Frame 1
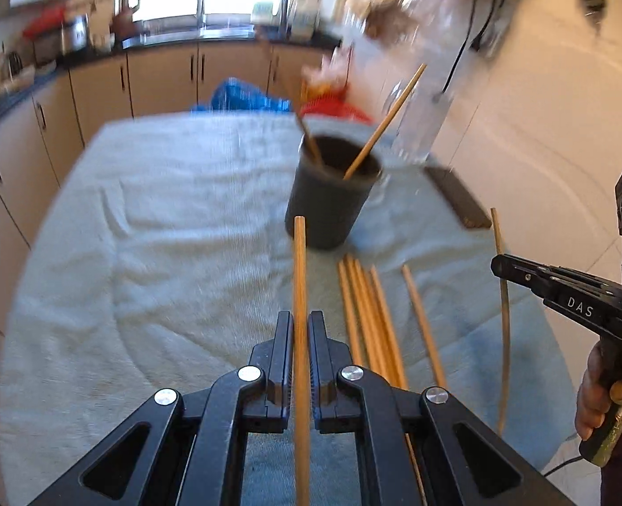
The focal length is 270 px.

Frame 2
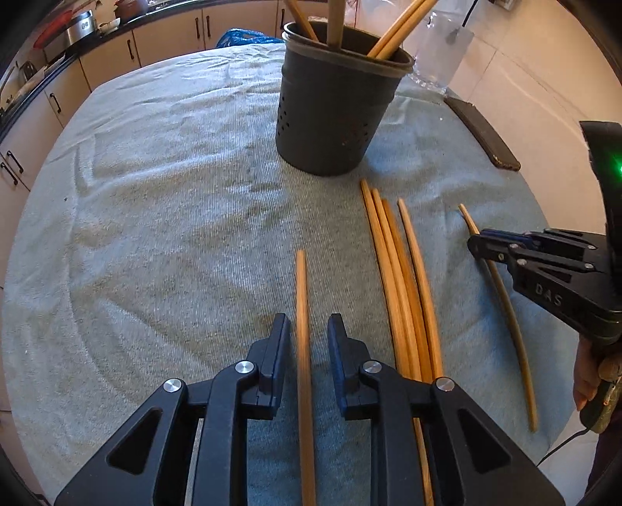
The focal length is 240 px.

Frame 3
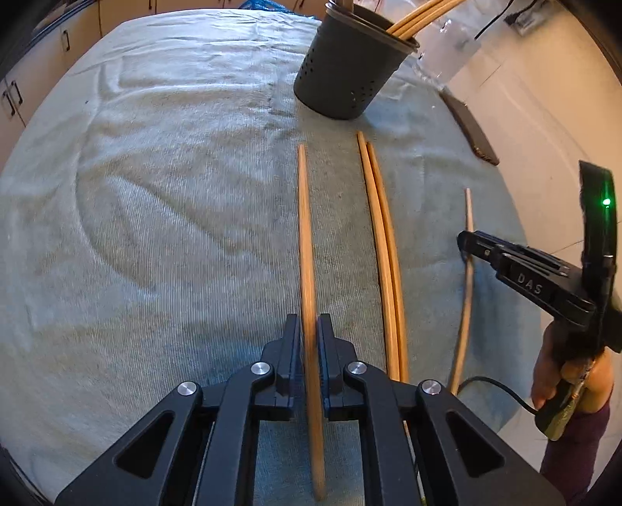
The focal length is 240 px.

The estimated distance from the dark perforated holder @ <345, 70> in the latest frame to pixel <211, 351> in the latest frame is 21.2 cm.
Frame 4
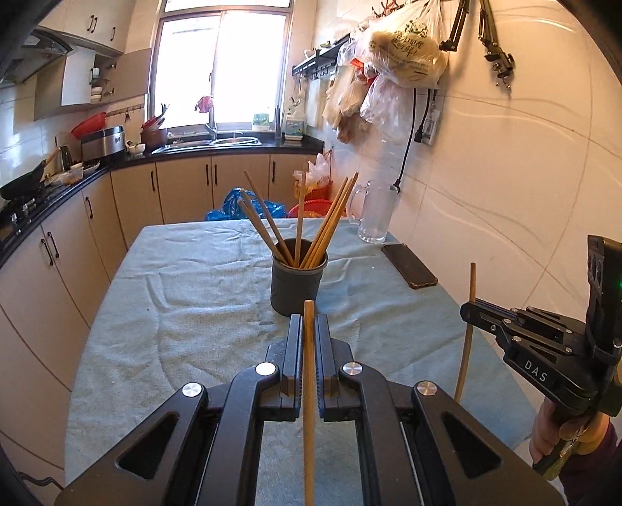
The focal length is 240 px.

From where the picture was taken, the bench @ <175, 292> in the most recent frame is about 37.9 cm away.
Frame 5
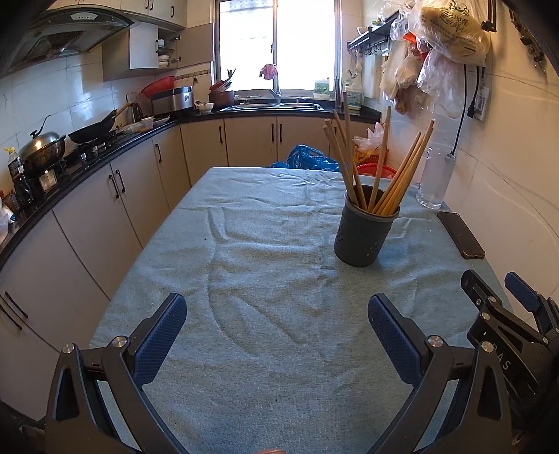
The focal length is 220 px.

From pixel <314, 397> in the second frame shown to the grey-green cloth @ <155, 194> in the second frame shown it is 17.4 cm.
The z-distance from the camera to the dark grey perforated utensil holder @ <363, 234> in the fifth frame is 27.5 cm.
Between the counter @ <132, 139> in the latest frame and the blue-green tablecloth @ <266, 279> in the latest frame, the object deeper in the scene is the counter.
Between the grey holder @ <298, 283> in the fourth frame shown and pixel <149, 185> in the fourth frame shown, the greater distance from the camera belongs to pixel <149, 185> in the fourth frame shown.
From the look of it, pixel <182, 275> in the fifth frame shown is 29.3 cm from the camera.
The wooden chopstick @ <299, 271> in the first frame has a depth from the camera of 14.4 cm.
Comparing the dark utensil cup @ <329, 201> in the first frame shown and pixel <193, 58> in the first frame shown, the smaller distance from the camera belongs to the dark utensil cup @ <329, 201> in the first frame shown.
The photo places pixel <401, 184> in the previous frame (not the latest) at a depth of 78.0 cm.
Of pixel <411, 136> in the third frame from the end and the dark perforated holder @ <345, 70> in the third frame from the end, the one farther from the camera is pixel <411, 136> in the third frame from the end.
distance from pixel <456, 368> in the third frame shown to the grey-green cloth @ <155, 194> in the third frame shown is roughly 25.5 cm
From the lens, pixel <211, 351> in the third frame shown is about 11.0 cm away.
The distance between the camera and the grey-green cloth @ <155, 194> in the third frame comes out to 12.2 cm.
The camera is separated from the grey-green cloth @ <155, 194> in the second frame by 14.8 cm.
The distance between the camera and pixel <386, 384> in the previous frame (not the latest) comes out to 6.4 cm.
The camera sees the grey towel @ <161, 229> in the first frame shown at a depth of 26.7 cm.
